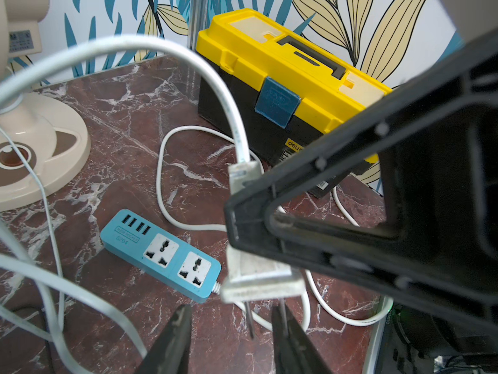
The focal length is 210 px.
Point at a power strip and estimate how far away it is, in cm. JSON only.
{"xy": [134, 239], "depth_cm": 28.0}
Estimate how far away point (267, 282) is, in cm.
6.8
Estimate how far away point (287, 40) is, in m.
0.397
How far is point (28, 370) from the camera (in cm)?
21.5
